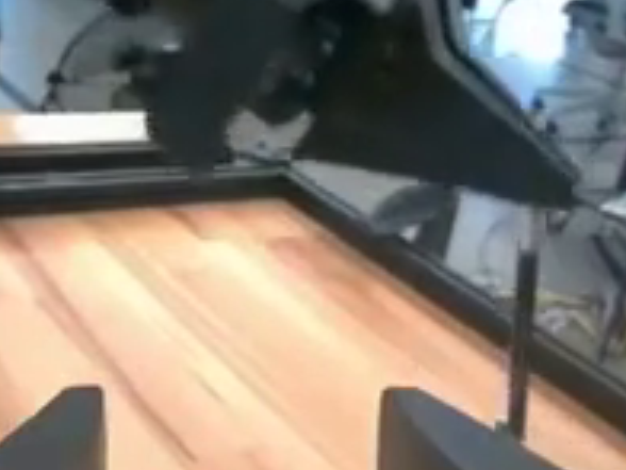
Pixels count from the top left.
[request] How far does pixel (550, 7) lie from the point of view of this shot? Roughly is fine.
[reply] Approx. 474 centimeters
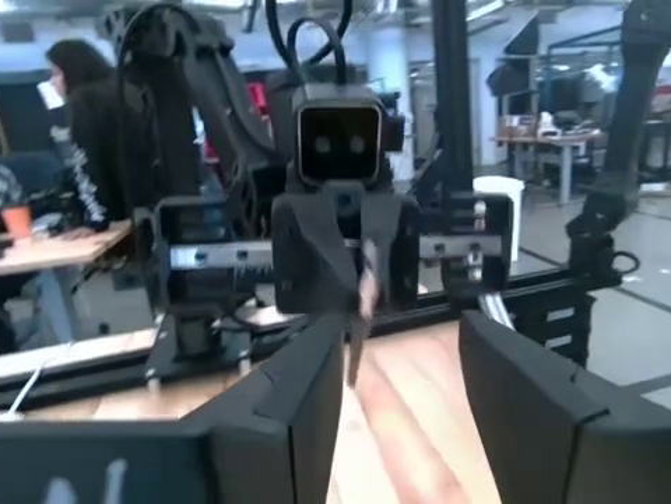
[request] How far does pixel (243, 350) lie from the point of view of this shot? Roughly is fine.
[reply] Approx. 56 centimeters
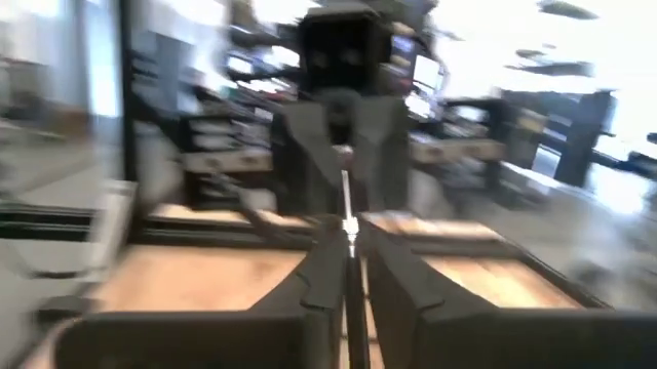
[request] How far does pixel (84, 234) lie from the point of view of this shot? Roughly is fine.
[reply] Approx. 52 centimeters
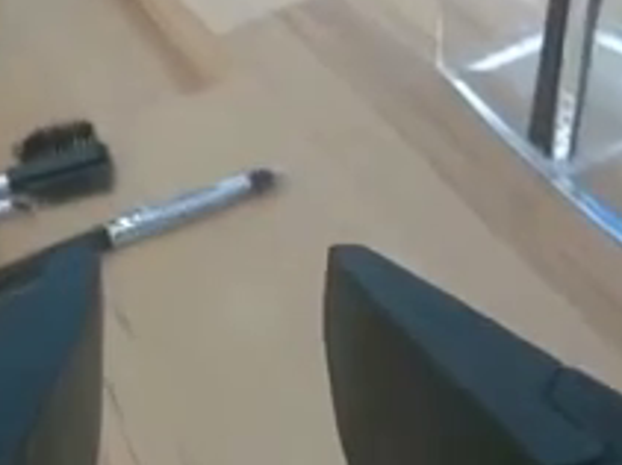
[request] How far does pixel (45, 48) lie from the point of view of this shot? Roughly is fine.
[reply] Approx. 32 centimeters
